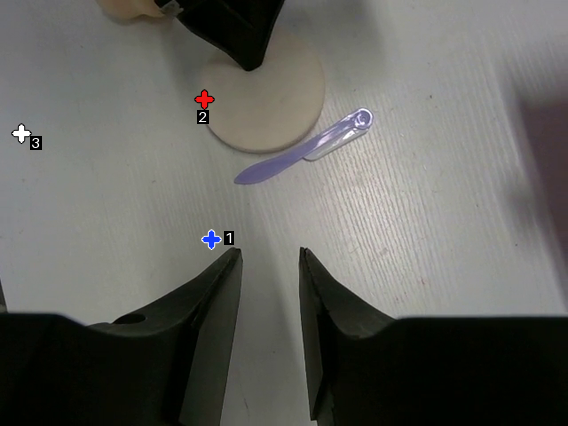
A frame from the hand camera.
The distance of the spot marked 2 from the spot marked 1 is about 100 millimetres.
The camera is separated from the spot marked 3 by 263 millimetres.
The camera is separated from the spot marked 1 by 249 millimetres.
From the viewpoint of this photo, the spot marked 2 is 249 millimetres away.
